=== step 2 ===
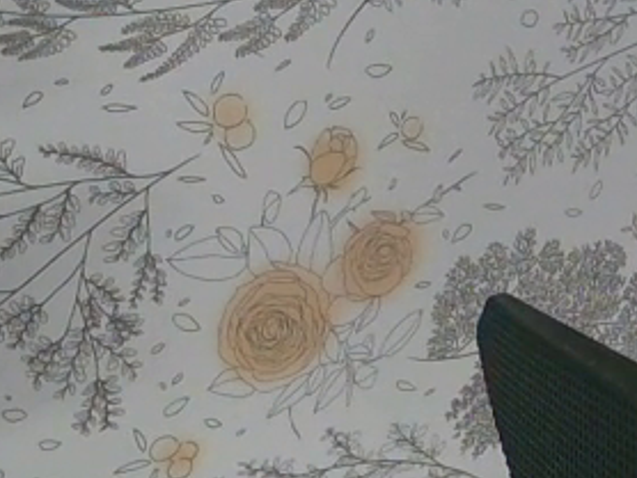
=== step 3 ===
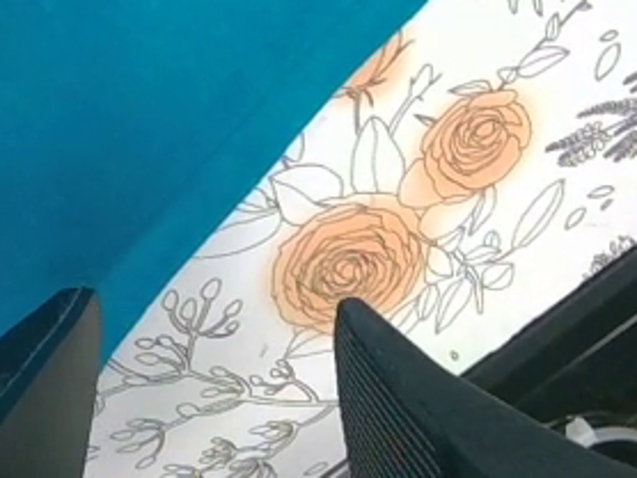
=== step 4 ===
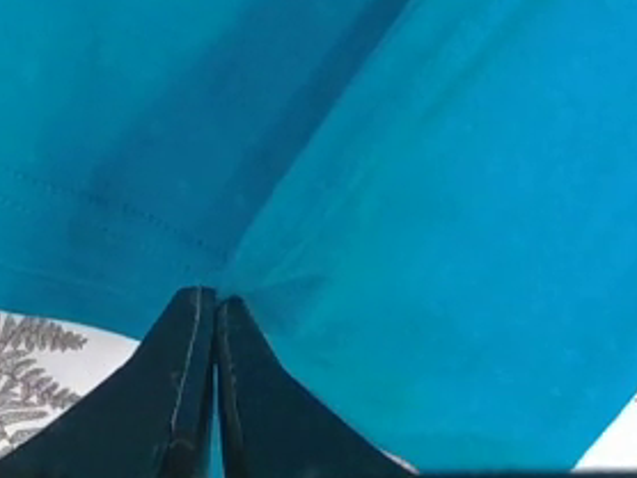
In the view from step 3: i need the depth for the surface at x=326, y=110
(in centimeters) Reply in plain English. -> Roughly 18.9cm from the viewpoint.
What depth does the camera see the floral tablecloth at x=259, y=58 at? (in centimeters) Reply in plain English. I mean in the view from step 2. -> About 25.8cm.
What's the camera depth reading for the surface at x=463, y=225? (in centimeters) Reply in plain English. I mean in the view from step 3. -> It's about 22.1cm away.
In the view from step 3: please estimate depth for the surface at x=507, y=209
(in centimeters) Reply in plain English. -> It's roughly 22.3cm from the lens.
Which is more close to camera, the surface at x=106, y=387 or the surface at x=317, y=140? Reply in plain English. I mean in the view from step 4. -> That's the surface at x=106, y=387.
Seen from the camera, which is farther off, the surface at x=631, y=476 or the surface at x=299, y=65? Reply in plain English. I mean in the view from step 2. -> The surface at x=299, y=65, I'd say.
